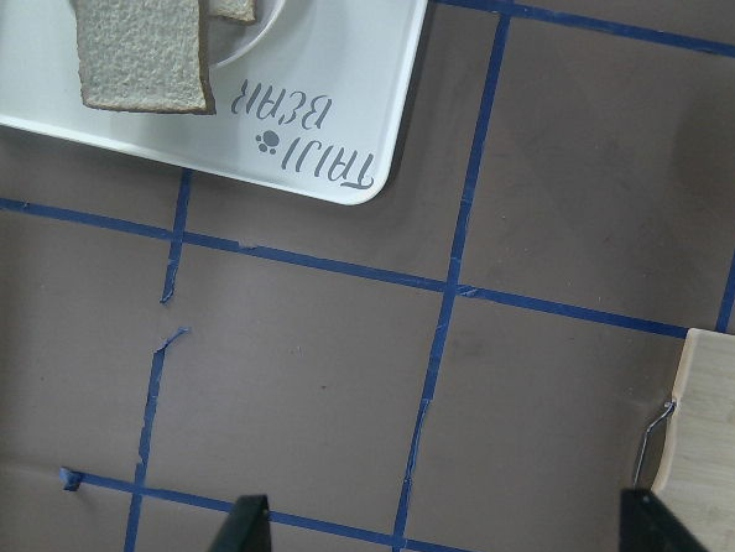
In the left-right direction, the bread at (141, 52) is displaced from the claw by 20.7 cm left.
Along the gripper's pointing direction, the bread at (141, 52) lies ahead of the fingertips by 29.3 cm.
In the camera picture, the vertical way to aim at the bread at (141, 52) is up.
